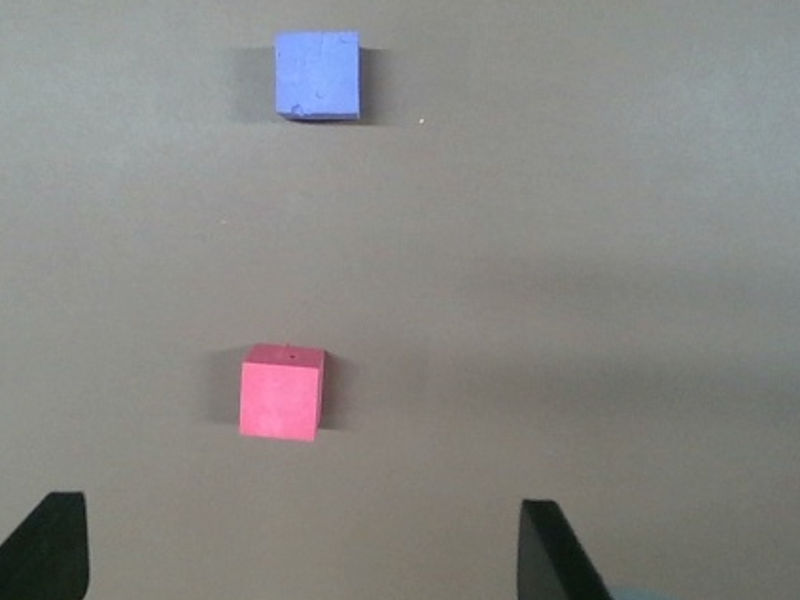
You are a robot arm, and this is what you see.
Operator: Gripper pointing at the pinkish-red cube at (x=282, y=392) with under 0.05 m of offset from its axis? Write 1 for yes and 0 for no.
Robot: 0
Operator: Estimate the camera's range to the purple-blue cube at (x=318, y=78).
Robot: About 0.539 m from the camera.
Operator: Moving forward 0.3 m along where it's aimed, does the hand stay short of the pinkish-red cube at (x=282, y=392)? Write 1 for yes and 0 for no.
Robot: 1
